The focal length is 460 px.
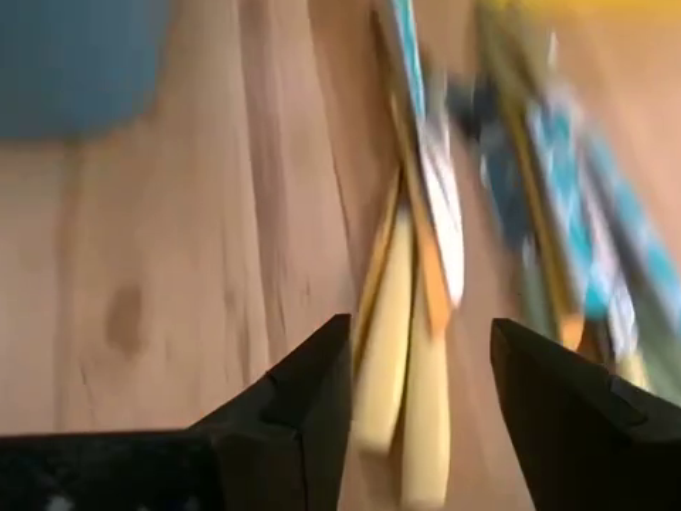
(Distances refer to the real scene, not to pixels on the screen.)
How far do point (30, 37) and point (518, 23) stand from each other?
0.266 meters

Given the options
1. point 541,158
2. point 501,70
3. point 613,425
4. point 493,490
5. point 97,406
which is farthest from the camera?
point 501,70

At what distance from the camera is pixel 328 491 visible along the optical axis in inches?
3.04

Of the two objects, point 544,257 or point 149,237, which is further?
point 149,237

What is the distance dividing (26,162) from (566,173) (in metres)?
0.290

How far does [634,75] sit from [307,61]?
0.206 meters

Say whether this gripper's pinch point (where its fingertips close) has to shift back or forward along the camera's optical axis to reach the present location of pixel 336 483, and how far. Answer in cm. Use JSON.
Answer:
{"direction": "back", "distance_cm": 2.2}

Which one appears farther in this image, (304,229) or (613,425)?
(304,229)

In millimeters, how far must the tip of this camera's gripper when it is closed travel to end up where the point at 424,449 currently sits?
108

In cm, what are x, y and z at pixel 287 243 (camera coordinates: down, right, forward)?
(-0.6, -2.6, 23.7)

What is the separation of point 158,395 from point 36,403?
0.171 feet

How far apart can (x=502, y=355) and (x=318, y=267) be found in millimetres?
146

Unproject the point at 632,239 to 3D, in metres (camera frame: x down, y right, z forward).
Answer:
(-0.008, 0.149, 0.218)

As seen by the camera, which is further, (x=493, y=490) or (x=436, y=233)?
(x=436, y=233)

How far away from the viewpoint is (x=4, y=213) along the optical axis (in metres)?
0.252

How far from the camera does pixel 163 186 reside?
25.4 cm

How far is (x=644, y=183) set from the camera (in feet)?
0.788

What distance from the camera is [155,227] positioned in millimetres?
244

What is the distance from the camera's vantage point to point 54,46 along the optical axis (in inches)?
8.10

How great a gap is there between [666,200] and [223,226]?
24.1 cm

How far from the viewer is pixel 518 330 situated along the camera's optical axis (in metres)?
0.094

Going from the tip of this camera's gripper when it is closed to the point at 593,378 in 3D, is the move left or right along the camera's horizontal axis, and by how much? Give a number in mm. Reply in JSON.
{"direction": "right", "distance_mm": 19}

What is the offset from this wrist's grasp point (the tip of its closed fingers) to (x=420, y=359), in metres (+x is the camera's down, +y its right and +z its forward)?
(0.030, 0.015, 0.101)

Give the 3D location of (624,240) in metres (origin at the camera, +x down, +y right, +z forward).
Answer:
(-0.008, 0.144, 0.216)

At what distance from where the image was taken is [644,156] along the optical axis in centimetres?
24.7

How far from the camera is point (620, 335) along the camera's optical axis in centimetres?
19.7

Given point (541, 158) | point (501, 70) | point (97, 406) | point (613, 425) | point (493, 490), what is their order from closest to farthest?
point (613, 425), point (493, 490), point (97, 406), point (541, 158), point (501, 70)
